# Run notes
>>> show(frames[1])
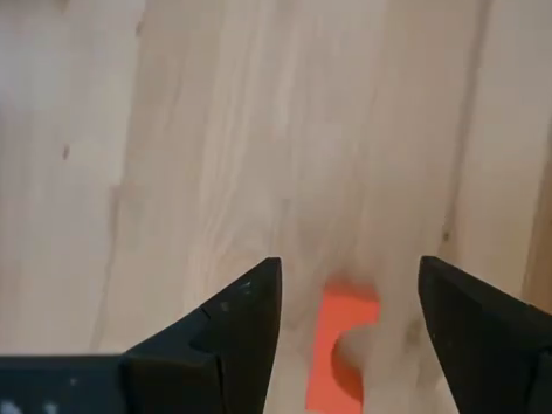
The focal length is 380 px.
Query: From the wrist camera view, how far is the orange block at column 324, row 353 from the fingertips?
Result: Approximately 10.1 cm
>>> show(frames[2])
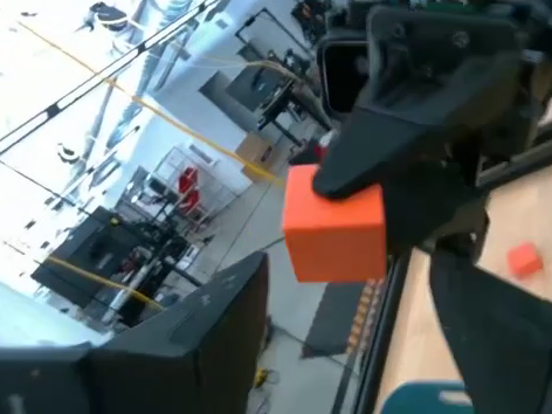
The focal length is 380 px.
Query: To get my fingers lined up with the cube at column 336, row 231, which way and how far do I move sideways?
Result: 0.4 cm to the left
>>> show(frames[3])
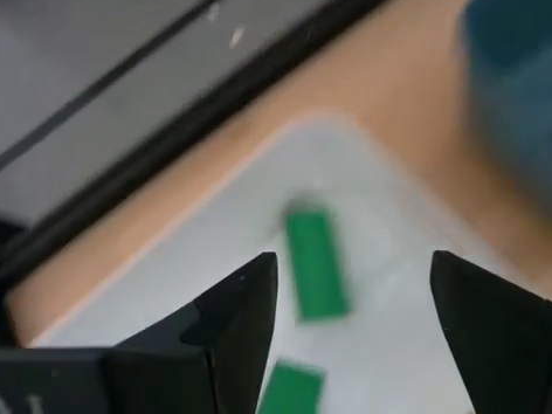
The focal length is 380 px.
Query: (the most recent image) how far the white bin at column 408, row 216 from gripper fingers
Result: Approximately 13.0 cm
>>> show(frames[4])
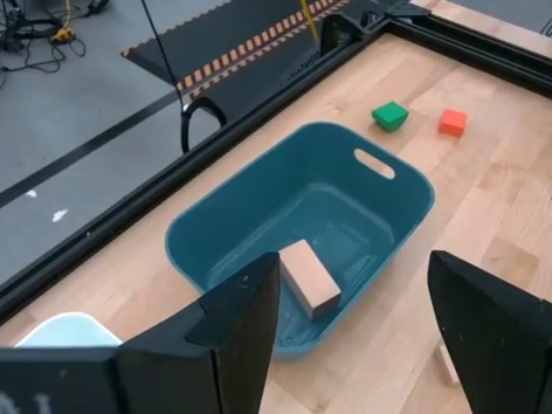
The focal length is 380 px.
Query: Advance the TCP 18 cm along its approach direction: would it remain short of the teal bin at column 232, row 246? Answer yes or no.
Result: Yes
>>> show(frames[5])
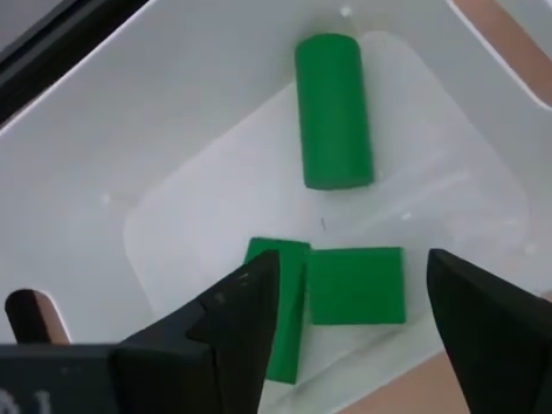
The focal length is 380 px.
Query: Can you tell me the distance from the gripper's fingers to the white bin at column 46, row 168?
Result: Approximately 12.1 cm
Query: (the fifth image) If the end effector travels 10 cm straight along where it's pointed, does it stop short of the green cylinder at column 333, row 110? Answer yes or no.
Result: No
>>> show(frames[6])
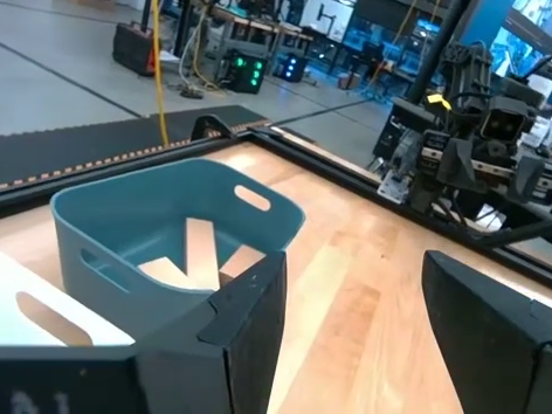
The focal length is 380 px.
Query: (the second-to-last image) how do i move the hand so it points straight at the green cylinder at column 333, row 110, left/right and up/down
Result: 0.4 cm to the left / 4.0 cm up
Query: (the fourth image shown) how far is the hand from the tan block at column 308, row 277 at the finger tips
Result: Approximately 22.1 cm
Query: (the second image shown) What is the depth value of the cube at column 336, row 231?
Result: Approximately 11.4 cm
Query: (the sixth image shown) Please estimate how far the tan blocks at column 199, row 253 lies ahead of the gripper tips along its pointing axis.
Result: Approximately 24.4 cm
